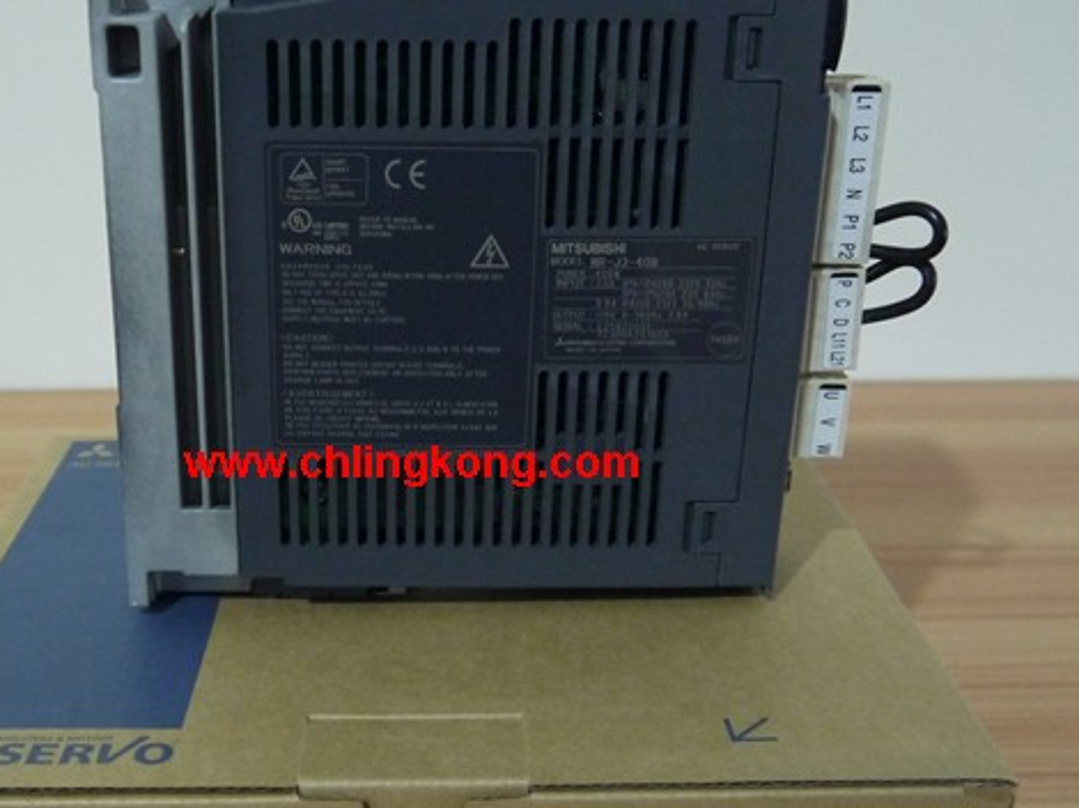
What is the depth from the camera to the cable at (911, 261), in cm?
38.4
